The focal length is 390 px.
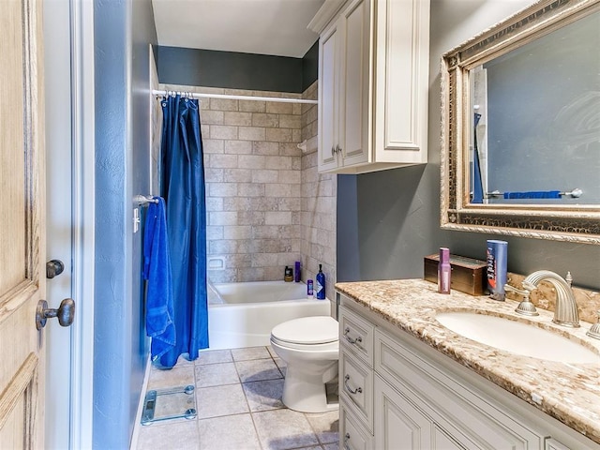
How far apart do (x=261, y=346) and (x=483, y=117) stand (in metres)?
2.41

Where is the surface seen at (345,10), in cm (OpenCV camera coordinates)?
(22, -105, 191)

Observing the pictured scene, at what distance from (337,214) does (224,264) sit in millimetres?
1393

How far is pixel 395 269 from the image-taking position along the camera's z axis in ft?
6.67

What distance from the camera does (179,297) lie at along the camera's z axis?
9.66 ft

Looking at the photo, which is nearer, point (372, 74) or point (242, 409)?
point (372, 74)

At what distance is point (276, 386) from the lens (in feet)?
8.15

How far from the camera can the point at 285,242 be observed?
3.85m

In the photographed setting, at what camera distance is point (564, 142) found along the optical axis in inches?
46.5

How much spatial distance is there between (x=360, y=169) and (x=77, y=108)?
1384 mm

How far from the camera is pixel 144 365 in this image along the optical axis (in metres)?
2.46

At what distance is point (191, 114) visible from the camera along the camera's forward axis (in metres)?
3.00

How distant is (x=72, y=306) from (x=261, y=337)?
2.43 m

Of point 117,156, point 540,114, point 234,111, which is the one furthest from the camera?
point 234,111

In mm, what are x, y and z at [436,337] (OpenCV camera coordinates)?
(336, 276, 960)

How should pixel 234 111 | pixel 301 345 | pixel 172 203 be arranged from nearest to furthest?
pixel 301 345
pixel 172 203
pixel 234 111

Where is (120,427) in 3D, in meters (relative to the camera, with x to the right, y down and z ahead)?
(-0.72, 0.81, 1.57)

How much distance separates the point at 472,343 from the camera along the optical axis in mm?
916

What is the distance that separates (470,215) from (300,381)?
133cm

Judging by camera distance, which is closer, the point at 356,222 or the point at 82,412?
the point at 82,412

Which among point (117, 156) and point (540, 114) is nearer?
point (540, 114)

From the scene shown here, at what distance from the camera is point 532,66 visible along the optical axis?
1.29 m

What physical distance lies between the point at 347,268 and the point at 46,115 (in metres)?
1.90
